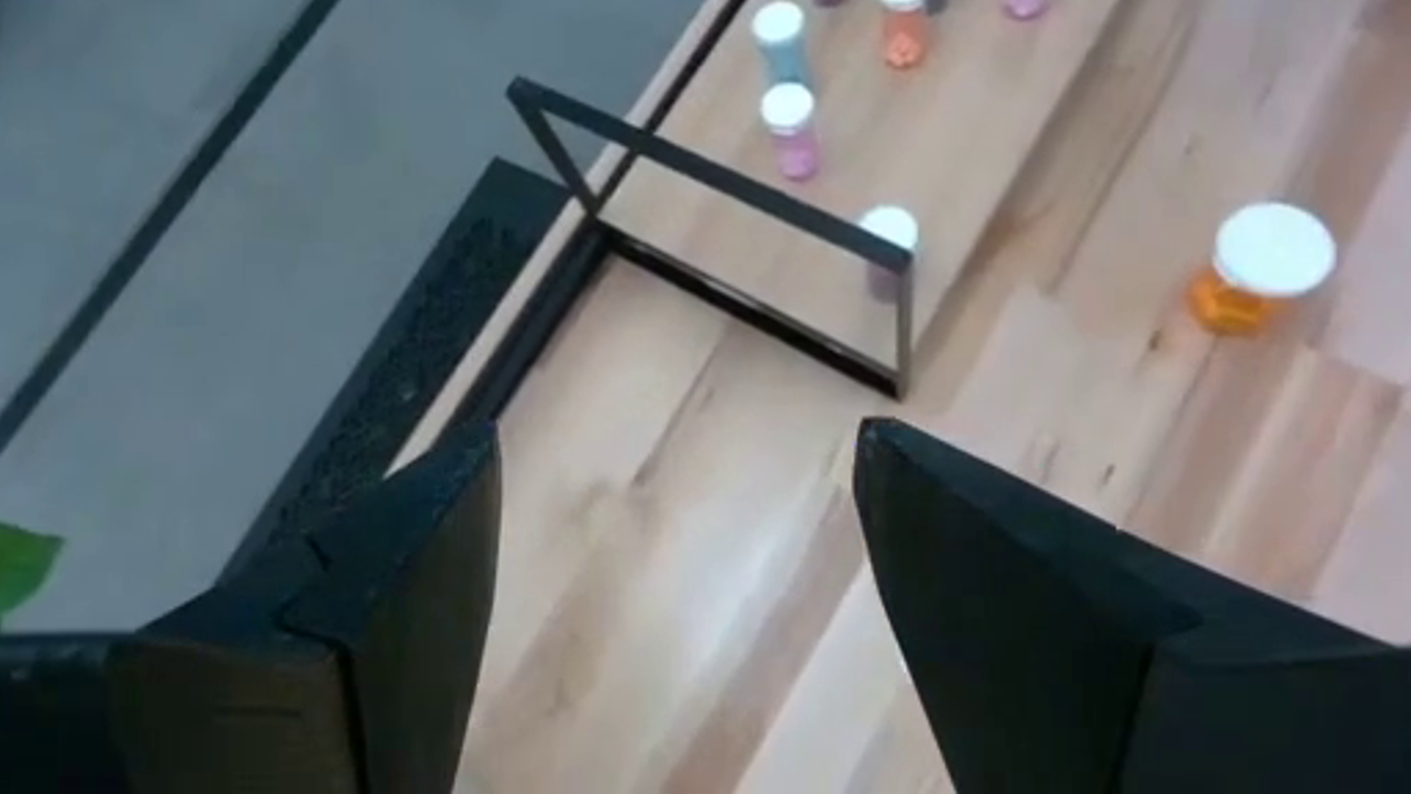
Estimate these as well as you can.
From the viewpoint of this photo, the orange bottle at pixel (1269,268) is 40.1 centimetres away.
Along its longest axis, the orange bottle at pixel (1269,268) measures 7.2 centimetres.
